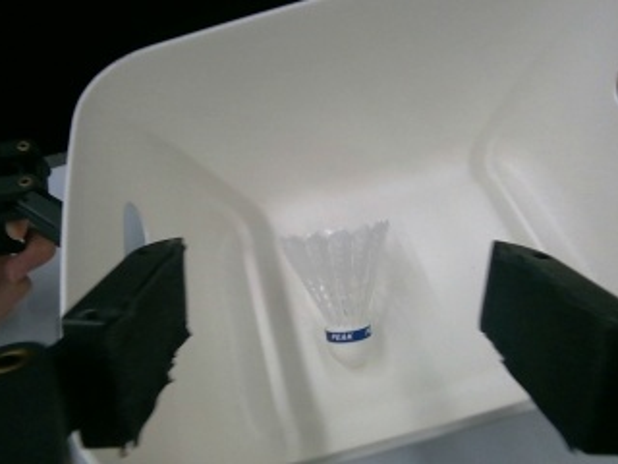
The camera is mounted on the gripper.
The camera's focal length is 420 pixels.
<question>How far off is the spot at column 329, row 95 from whoever took this picture? Reply in plain English.</question>
<answer>It's 24.7 cm away.</answer>
<question>please estimate depth for the white bin located at column 176, row 87
Reply in plain English.</question>
<answer>The camera is 20.6 cm from the white bin located at column 176, row 87.</answer>
